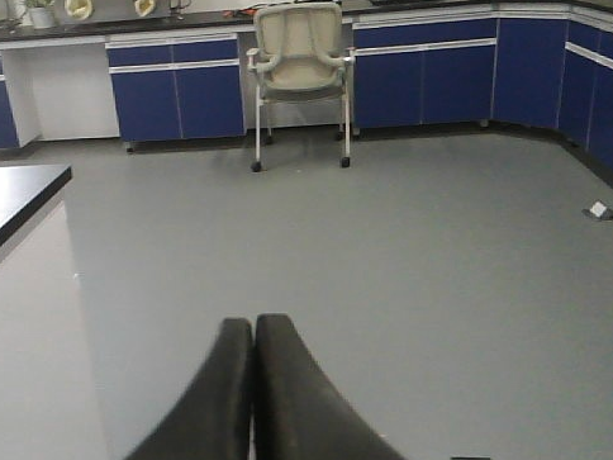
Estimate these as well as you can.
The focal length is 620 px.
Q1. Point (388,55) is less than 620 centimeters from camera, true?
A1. yes

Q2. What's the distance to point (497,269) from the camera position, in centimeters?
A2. 228.3 centimeters

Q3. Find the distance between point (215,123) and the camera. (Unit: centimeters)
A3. 377.5 centimeters

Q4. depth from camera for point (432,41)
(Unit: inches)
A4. 140.6 inches

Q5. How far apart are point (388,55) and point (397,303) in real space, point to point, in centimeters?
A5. 196.1 centimeters

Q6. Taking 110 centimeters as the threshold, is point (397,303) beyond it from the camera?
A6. yes

